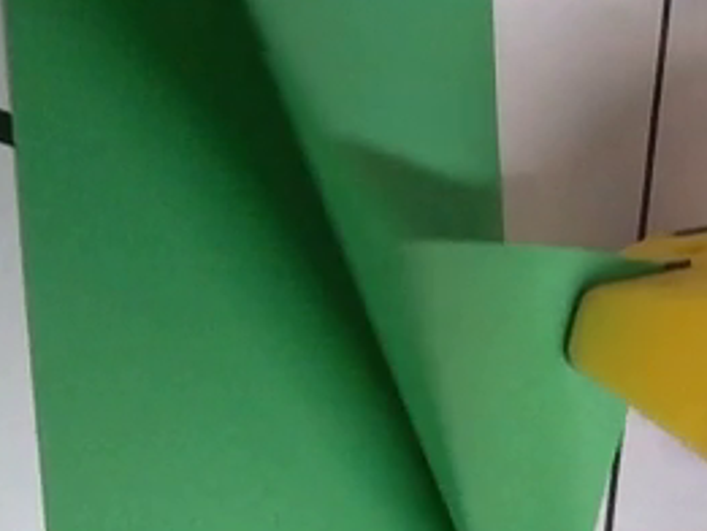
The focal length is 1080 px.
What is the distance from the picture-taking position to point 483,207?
203 mm

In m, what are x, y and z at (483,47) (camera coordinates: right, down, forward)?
(0.025, -0.041, 0.203)

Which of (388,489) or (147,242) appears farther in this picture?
(388,489)

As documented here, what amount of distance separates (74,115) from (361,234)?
50mm

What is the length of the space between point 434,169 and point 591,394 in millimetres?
52

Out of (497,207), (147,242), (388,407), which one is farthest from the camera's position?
(497,207)

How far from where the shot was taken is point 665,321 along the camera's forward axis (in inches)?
7.00

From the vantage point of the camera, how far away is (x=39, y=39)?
0.460ft

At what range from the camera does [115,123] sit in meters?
0.148

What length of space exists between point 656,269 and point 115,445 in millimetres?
99

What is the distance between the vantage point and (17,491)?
0.138 metres

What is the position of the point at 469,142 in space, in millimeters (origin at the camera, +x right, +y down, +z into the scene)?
(22, -23, 199)

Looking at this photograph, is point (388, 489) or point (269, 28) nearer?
point (269, 28)

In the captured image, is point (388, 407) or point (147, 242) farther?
point (388, 407)

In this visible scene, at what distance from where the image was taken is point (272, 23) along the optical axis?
6.57 inches

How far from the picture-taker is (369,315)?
0.595 ft

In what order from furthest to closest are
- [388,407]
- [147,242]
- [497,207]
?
[497,207] > [388,407] > [147,242]

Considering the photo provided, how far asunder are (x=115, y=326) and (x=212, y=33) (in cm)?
4.4

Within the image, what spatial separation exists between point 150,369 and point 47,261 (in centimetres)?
2.1

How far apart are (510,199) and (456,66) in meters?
0.031

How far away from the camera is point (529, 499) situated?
0.641 ft

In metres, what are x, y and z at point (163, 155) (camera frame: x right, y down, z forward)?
(-0.025, -0.015, 0.153)

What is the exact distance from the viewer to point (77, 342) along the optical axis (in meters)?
0.144
